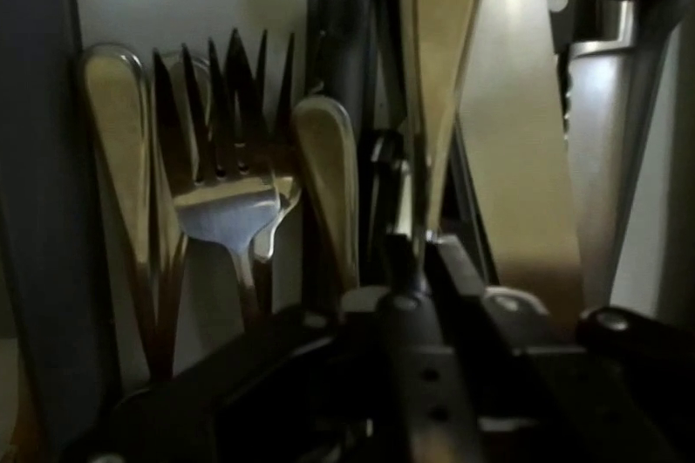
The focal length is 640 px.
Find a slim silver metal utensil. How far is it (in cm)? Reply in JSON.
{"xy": [320, 121], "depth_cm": 23.7}
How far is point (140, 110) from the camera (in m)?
0.243
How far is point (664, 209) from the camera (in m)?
0.264
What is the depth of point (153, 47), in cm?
24.0
